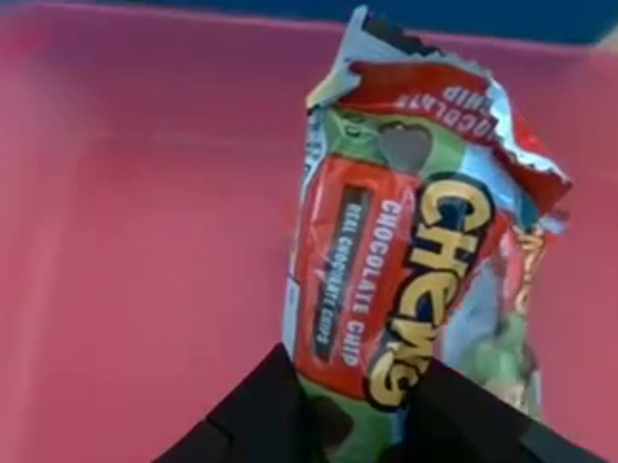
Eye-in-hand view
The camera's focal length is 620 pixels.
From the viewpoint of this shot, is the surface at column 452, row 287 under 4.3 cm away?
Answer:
No
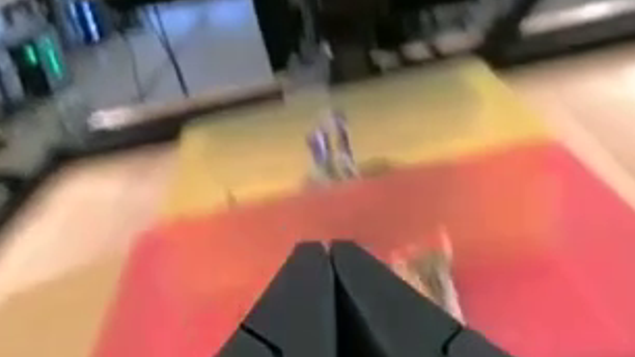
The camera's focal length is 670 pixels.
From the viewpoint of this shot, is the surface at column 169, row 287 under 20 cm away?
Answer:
No
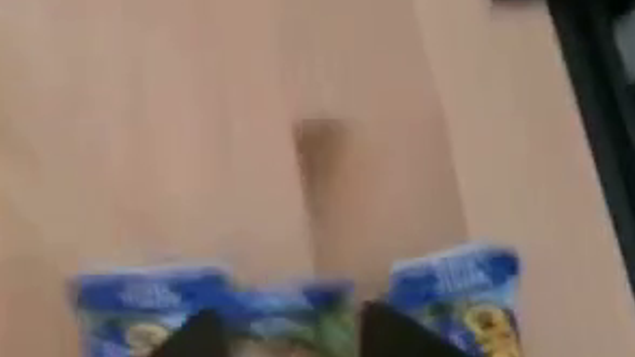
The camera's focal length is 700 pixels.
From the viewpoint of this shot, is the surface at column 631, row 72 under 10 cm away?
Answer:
No
